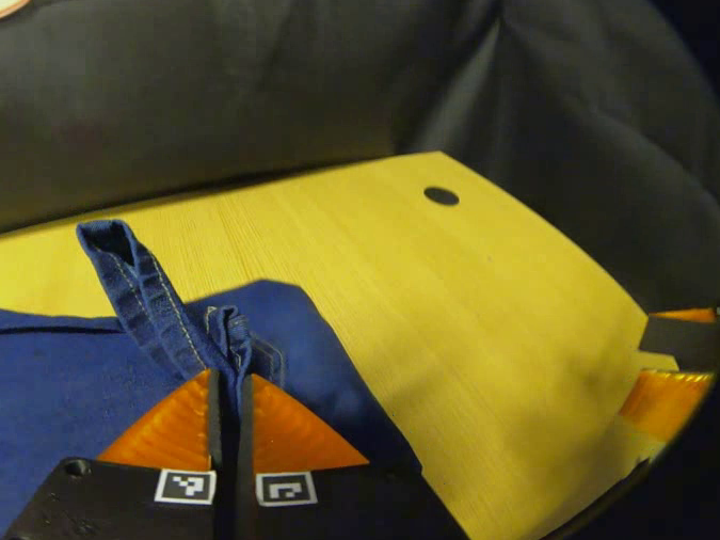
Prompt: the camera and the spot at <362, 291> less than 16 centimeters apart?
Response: no

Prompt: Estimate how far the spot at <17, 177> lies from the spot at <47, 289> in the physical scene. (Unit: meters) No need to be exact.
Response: about 0.16 meters

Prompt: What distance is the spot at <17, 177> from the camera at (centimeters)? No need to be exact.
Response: about 22 centimeters

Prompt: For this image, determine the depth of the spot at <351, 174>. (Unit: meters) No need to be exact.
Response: about 0.47 meters

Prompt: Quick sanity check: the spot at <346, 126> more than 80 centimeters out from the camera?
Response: no

